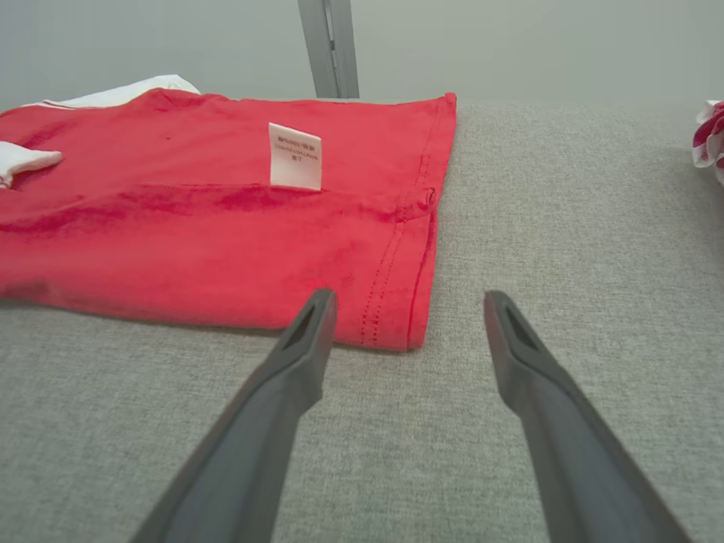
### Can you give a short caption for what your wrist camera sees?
A red and white garment lies on a grey fabric surface in front of two grey gripper fingers.

### With the point at column 671, row 471 as zero, what's the depth of the point at column 164, row 95? A rough figure will do. Write numbers in words.
twenty-three centimetres

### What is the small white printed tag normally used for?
Giving garment information, such as care instructions

### What's the depth to the point at column 198, row 286? A rough figure will do. Write numbers in words.
seventeen centimetres

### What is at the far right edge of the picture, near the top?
Part of a pink and white patterned item, possibly cloth

